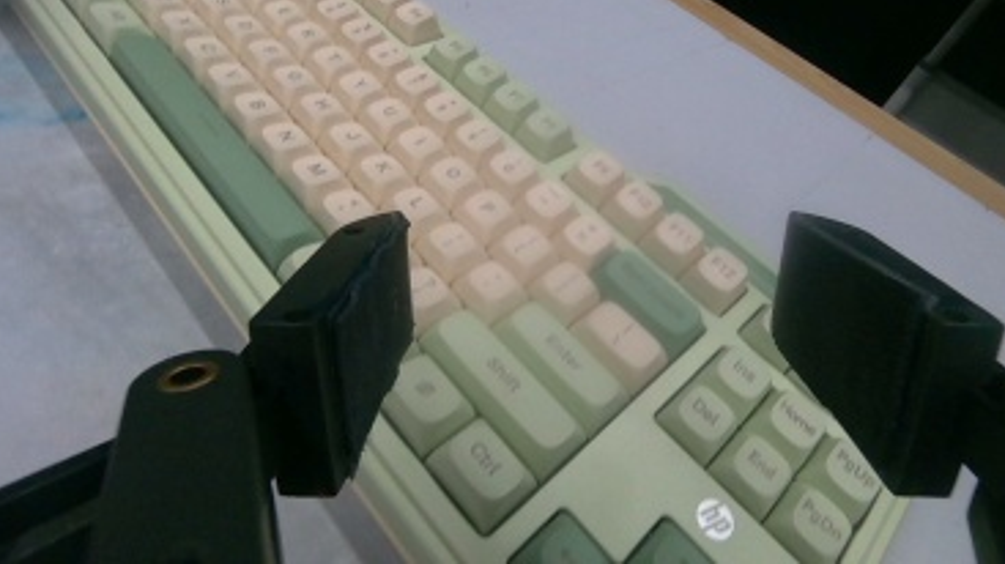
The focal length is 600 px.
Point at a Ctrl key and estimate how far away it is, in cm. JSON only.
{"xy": [477, 466], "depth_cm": 14.2}
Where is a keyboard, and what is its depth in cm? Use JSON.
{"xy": [606, 431], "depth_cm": 16.2}
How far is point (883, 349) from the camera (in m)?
0.076
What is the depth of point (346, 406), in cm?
7.1
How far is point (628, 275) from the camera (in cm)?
19.1
